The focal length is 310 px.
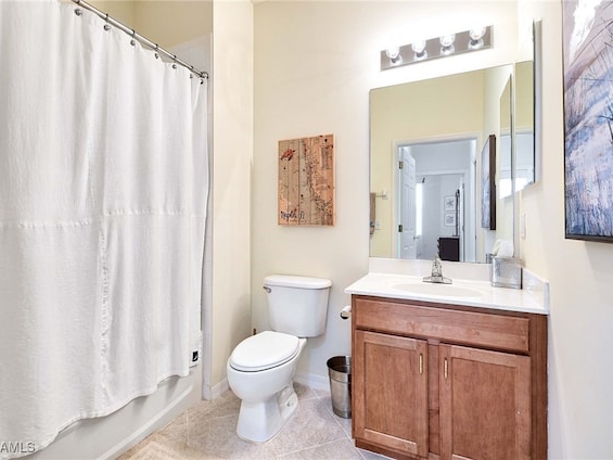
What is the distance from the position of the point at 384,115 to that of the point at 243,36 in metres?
1.24

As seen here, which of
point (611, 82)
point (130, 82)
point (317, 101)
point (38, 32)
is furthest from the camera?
point (317, 101)

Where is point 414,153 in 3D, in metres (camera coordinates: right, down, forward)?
(0.68, -0.48, 1.92)

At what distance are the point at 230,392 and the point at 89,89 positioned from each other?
6.41 feet

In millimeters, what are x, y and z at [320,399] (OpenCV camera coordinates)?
(94, 1119, 2023)

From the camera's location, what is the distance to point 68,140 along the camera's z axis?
1.28 meters

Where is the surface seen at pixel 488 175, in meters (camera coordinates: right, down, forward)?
(1.05, -0.32, 1.77)

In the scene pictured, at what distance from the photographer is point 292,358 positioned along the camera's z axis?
1.71 meters

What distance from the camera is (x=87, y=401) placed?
133 cm

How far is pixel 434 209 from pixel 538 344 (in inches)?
36.2

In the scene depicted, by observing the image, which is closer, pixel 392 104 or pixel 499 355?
pixel 499 355

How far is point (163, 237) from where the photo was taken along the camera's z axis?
167cm

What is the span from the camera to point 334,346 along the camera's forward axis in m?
2.13

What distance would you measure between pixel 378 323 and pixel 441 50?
64.7 inches

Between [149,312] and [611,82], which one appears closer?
[611,82]

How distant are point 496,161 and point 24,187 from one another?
2.21 m

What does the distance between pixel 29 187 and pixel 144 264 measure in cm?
57

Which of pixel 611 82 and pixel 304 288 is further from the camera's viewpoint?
pixel 304 288

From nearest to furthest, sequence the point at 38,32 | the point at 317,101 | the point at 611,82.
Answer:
the point at 611,82 < the point at 38,32 < the point at 317,101

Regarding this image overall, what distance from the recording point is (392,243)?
1976 millimetres

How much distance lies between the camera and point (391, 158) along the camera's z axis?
1979 millimetres

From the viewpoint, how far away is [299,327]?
2.01m

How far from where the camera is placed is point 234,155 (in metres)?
2.22
